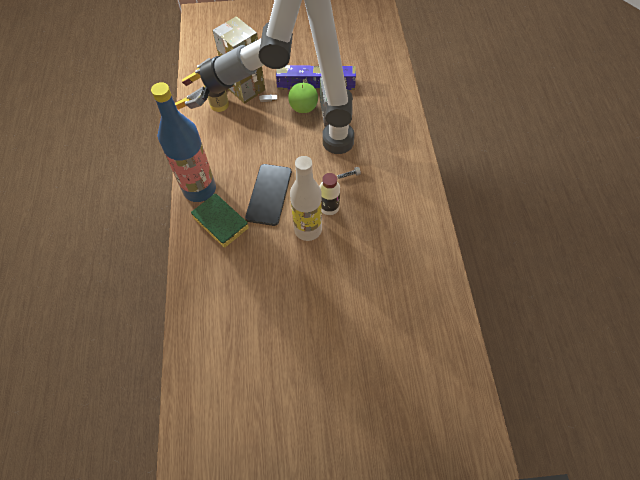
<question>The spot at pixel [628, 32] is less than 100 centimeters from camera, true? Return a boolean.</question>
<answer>False</answer>
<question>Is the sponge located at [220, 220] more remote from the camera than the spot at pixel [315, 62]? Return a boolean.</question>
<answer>False</answer>
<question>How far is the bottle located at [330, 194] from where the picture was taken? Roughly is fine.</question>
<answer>Roughly 102 centimeters.</answer>
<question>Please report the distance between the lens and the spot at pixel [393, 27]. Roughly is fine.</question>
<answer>Roughly 137 centimeters.</answer>
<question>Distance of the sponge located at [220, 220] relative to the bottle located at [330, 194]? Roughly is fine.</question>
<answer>Roughly 24 centimeters.</answer>
